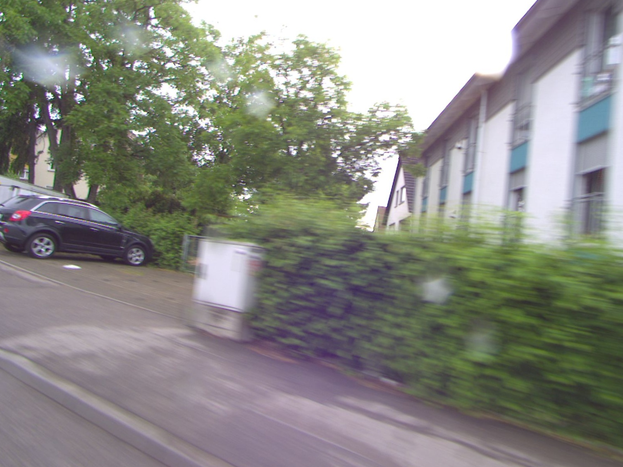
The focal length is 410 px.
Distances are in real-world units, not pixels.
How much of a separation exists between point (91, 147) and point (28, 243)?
8104 mm

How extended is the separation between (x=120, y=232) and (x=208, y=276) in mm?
9126

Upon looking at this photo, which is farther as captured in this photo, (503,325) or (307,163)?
(307,163)

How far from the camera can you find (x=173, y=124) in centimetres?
1965

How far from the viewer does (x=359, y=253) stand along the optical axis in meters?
4.91

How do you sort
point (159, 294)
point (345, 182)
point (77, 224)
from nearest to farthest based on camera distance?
1. point (159, 294)
2. point (77, 224)
3. point (345, 182)

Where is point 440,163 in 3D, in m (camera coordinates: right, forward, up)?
(5.98, 18.46, 3.10)

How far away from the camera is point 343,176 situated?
16.5 m

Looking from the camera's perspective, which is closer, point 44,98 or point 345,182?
point 345,182

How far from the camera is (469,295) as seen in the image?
4.02m

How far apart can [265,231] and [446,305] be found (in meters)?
2.56

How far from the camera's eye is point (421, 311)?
433 cm

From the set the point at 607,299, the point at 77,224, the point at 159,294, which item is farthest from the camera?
the point at 77,224

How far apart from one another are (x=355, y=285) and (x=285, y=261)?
964 mm

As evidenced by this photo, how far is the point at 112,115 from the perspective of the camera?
17.2 meters

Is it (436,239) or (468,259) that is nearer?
(468,259)

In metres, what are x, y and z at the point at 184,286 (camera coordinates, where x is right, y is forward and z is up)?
(-3.18, 10.54, -1.28)

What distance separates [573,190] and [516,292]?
5940 mm

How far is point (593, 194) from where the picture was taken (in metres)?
9.02

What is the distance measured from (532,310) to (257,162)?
43.3 ft

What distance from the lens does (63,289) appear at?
26.1 feet

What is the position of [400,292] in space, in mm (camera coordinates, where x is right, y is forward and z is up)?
(999, 4477, -633)

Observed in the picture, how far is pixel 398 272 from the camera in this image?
463cm
